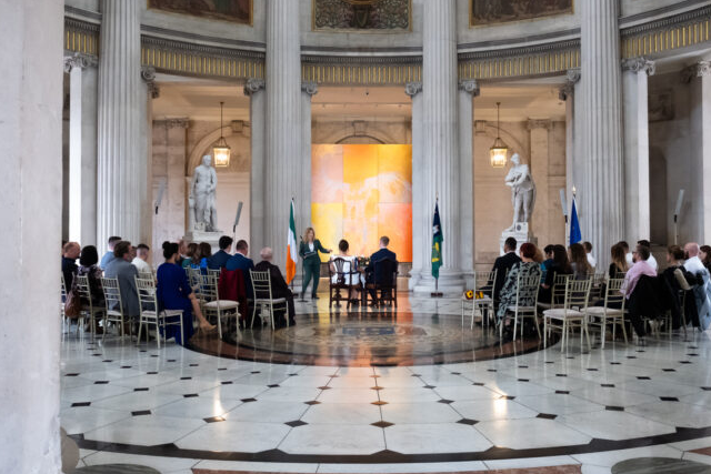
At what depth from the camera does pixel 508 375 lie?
6.29 m

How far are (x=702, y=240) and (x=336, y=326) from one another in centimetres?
965

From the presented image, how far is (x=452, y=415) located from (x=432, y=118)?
11.3 metres

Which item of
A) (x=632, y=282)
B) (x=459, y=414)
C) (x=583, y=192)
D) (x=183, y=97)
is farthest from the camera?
(x=183, y=97)

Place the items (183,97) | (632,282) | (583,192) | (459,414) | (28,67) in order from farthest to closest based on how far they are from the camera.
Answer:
1. (183,97)
2. (583,192)
3. (632,282)
4. (459,414)
5. (28,67)

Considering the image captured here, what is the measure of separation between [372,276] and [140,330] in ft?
16.1

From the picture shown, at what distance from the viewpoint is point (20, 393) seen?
2.19 meters

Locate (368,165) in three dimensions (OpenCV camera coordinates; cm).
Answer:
(40, -220, 2056)

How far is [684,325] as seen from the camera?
8847 millimetres

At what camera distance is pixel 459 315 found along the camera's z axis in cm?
1104

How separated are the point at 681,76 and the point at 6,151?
54.7 ft

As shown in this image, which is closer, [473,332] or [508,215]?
[473,332]

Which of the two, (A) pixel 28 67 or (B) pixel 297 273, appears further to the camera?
(B) pixel 297 273

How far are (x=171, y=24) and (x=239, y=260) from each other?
7760 mm

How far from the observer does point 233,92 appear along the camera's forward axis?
19.4 metres

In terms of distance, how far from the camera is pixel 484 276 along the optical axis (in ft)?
65.5

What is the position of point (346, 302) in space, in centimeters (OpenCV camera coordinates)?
(-18, 130, 1333)

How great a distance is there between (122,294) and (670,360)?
6449 millimetres

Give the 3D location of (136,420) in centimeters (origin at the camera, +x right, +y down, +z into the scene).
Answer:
(-156, 130, 483)

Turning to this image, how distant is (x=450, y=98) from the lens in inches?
603

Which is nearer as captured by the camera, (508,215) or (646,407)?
(646,407)

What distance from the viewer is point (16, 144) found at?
2168 mm

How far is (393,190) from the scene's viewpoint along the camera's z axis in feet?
67.9
